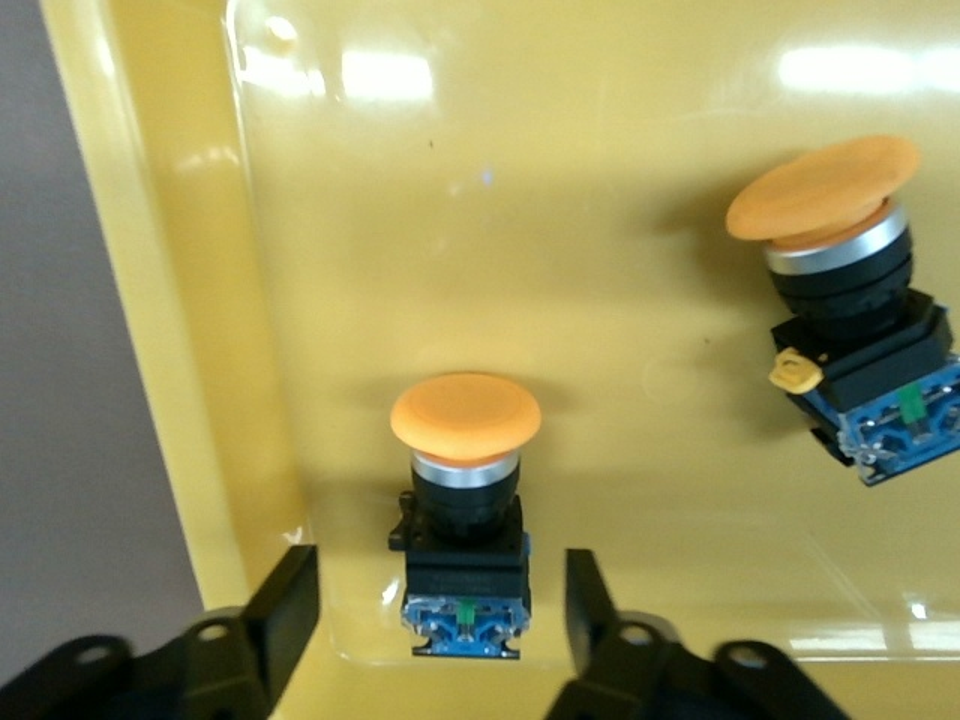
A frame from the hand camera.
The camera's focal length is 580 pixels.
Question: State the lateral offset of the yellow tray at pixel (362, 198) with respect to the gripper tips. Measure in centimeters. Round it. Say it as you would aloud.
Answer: Two centimetres to the left

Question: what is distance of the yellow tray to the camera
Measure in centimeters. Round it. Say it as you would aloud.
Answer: Sixteen centimetres

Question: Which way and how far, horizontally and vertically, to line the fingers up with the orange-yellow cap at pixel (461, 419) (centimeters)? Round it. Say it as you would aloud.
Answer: Zero centimetres to the right / four centimetres up

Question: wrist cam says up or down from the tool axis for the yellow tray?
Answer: Up

